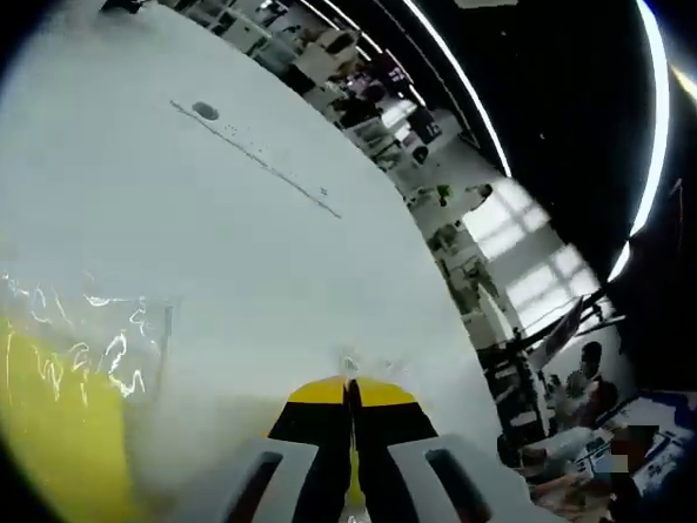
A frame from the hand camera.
Depth to the table seen at (207, 237), please. Give it in millimetres. No need to be exact.
approx. 161mm
Between the surface at (482, 153) and the surface at (199, 294), what's closest to the camera?
the surface at (199, 294)
What distance is the surface at (443, 368) from the camera at, in millimetres? No need to be exact.
approx. 343mm
The surface at (320, 397) is how far from the camera, in millimetres? No need to be exact.
approx. 86mm
Need to know if the surface at (436, 223) is further from the camera than the surface at (411, 315). Return a boolean.
true
